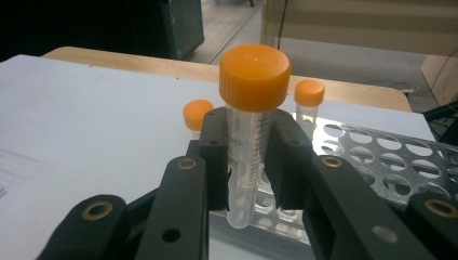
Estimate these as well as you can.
In terms of distance from the viewer, the orange-capped tube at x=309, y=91 is, compared with the orange cap at x=255, y=67, farther.
In order to be centred horizontally, the orange-capped tube would have to be shifted to the left.
